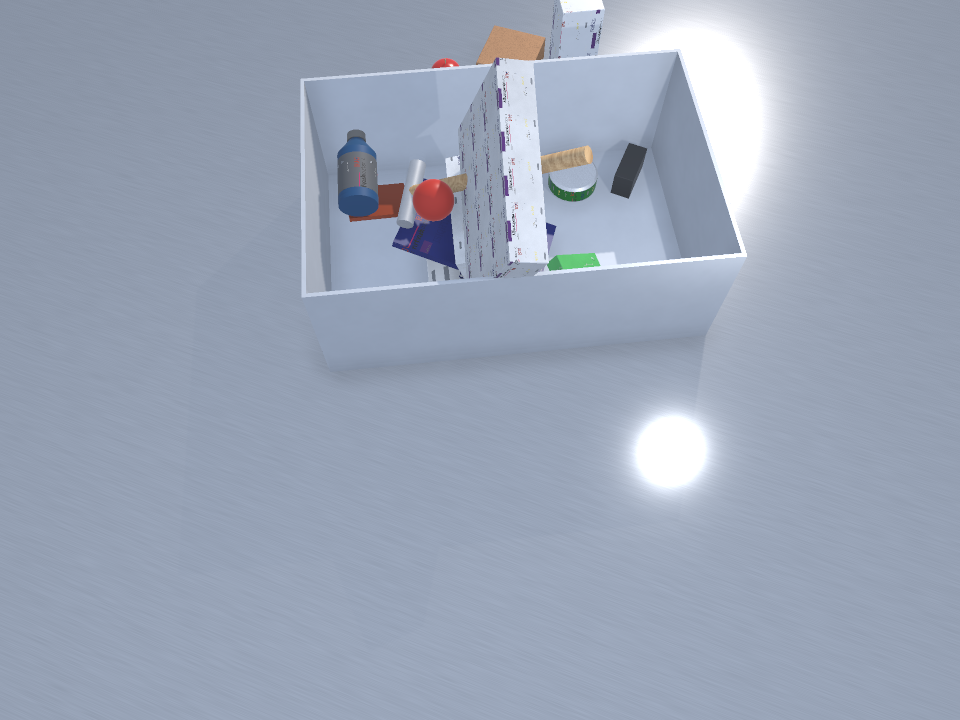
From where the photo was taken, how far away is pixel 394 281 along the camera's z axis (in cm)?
129.9

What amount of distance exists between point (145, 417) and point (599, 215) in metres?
0.81

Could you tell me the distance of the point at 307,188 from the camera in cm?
113.6

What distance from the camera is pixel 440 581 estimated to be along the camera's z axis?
3.537 ft

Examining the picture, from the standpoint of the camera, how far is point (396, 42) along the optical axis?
156.2 cm

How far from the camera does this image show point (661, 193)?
1.38 meters

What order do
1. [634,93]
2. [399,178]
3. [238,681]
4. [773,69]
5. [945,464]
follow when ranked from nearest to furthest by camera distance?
[238,681]
[945,464]
[634,93]
[399,178]
[773,69]

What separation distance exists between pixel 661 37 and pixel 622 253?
540mm

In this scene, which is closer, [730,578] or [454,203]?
[730,578]

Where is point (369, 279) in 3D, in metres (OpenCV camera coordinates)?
(-0.184, -0.134, 1.301)

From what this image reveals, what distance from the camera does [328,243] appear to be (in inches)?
51.66

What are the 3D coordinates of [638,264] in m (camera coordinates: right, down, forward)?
(0.213, -0.129, 1.054)

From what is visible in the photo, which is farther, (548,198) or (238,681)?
(548,198)

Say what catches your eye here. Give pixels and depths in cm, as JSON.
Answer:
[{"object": "can", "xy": [573, 182], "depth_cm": 135.0}]

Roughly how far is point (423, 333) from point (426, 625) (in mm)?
408

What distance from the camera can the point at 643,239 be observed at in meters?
1.34

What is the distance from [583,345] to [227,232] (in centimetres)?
64.0

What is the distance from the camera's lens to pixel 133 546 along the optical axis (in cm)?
110.0
